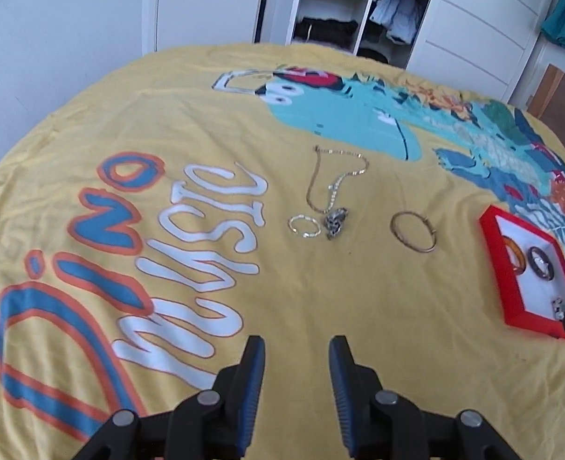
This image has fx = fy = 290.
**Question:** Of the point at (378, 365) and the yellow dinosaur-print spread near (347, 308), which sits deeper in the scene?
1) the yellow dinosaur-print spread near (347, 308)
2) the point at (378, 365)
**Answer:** 1) the yellow dinosaur-print spread near (347, 308)

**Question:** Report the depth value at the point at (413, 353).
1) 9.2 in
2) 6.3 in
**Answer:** 1) 9.2 in

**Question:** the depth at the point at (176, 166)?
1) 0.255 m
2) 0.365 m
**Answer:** 2) 0.365 m

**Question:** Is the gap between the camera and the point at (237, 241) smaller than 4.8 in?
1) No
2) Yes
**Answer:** 1) No

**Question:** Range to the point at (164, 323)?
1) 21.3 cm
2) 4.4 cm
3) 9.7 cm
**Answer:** 1) 21.3 cm

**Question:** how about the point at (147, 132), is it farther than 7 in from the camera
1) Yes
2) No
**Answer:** 1) Yes

